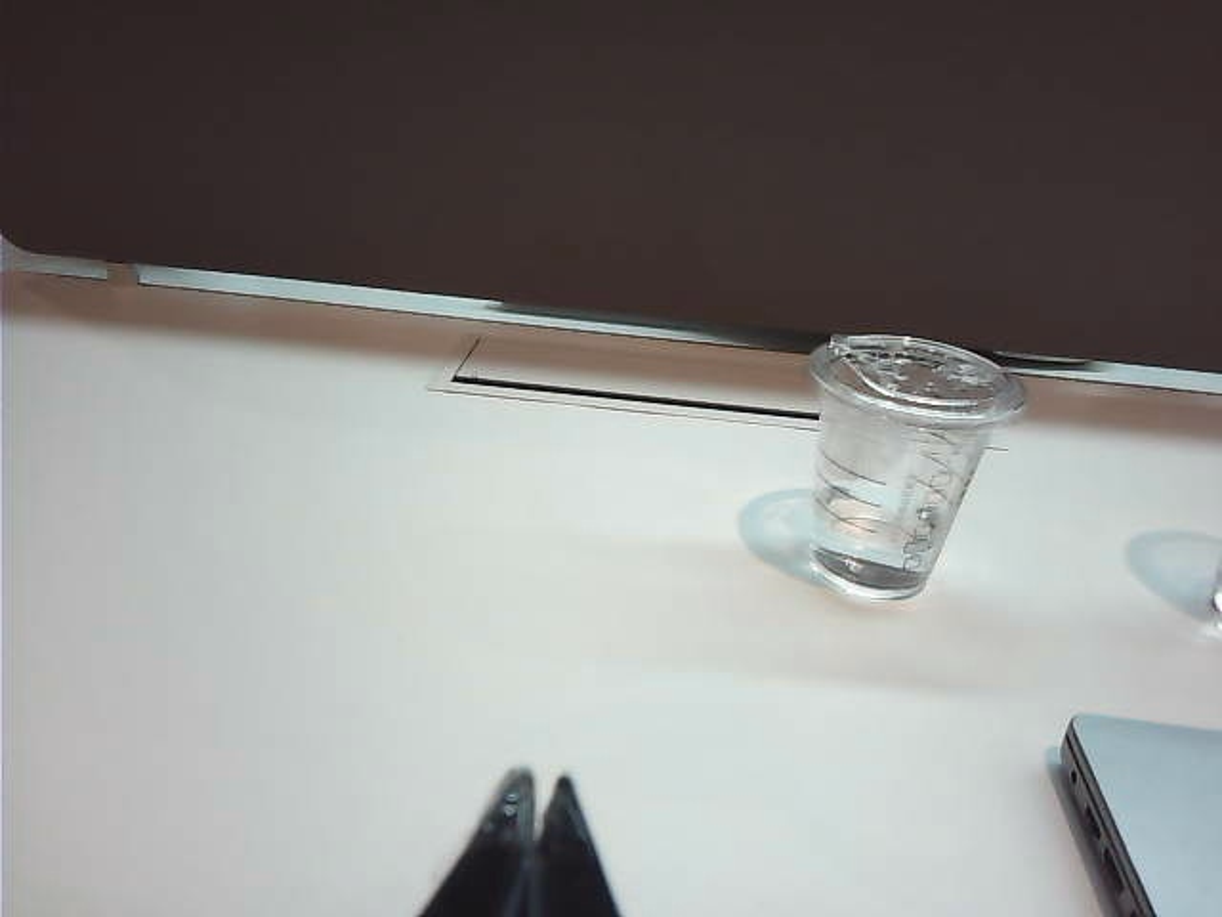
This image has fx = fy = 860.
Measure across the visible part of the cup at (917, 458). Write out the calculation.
Actual span ≈ 12.4 cm
Opposite edges: (917, 339), (917, 593)
Apparent span = 593 - 339 = 254 px
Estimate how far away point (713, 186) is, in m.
0.67
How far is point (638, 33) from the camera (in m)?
0.62
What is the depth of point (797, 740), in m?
0.33
